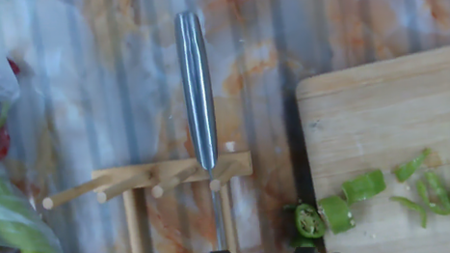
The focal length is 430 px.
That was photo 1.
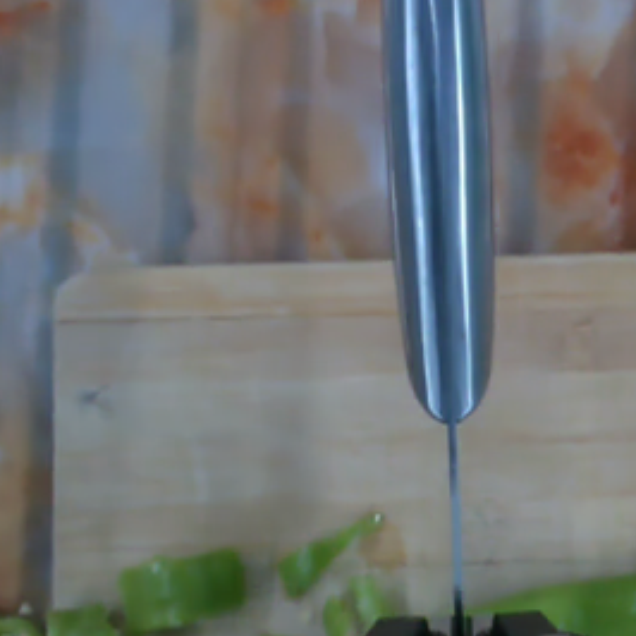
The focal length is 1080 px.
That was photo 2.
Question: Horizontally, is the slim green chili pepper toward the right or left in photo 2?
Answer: left

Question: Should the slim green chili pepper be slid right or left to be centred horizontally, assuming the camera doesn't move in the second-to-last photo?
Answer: left

